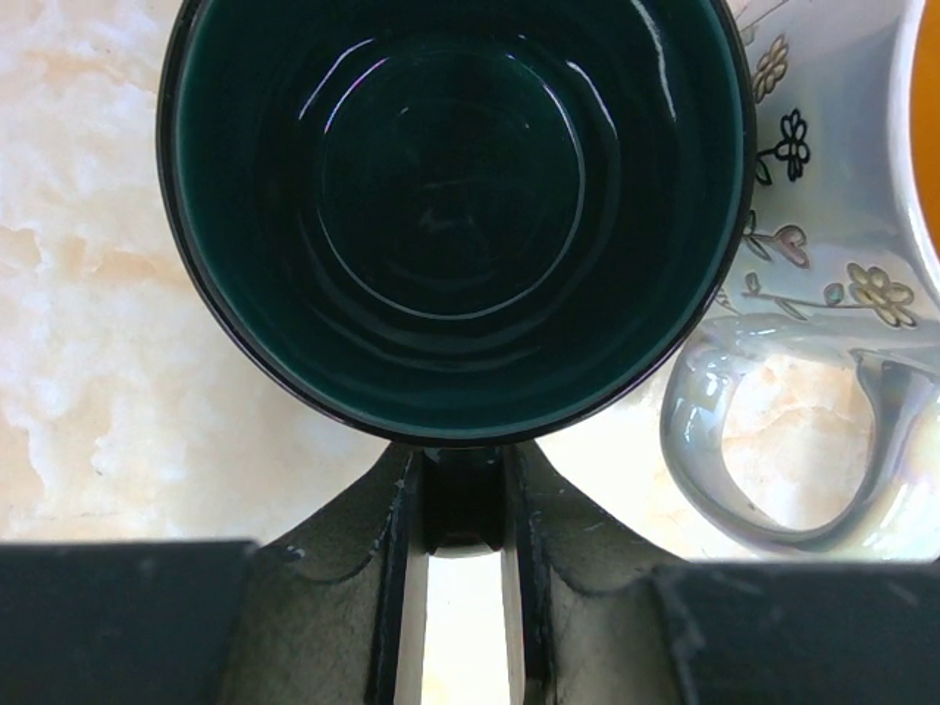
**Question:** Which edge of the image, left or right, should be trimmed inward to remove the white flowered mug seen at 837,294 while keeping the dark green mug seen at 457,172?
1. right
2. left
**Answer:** 1

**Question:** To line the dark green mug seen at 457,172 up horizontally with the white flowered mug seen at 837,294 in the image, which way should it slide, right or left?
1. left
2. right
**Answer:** 2

